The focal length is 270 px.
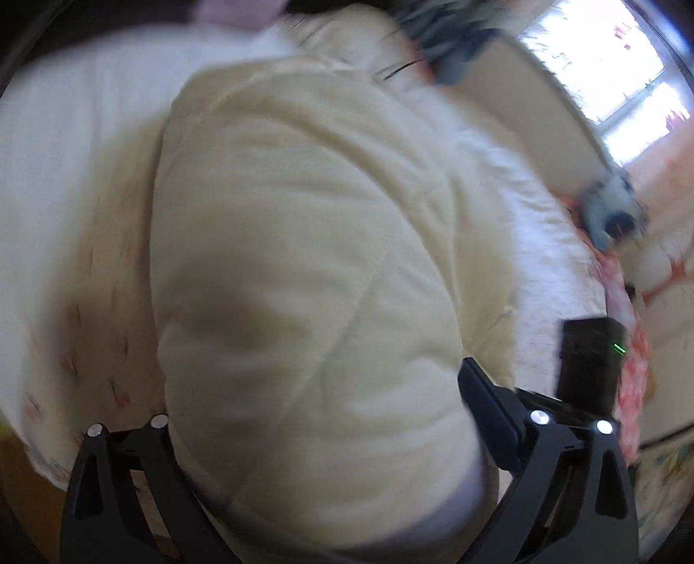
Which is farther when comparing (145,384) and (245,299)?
(145,384)

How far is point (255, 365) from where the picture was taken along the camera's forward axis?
0.214 feet

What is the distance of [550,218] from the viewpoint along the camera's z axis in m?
0.72

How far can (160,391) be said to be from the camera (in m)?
0.11

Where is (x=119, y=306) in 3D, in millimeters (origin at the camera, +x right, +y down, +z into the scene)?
(-131, 9, 111)

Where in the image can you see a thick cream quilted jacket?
[304,282]

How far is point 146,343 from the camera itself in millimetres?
118

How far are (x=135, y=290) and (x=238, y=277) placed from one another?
107mm

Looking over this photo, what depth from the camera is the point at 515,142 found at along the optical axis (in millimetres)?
775

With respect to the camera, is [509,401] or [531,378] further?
[531,378]

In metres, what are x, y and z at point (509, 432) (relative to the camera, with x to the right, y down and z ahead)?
(0.052, 0.045, 0.066)

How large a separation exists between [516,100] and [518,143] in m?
0.20

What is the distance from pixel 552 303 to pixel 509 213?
0.24 metres

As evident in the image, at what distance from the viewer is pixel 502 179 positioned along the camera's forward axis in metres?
0.63

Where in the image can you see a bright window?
[607,65]

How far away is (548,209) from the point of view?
0.73m

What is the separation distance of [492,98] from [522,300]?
90.0 centimetres

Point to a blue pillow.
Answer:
[612, 208]

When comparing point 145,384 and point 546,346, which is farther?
point 546,346

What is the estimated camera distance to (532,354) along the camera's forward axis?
359 millimetres
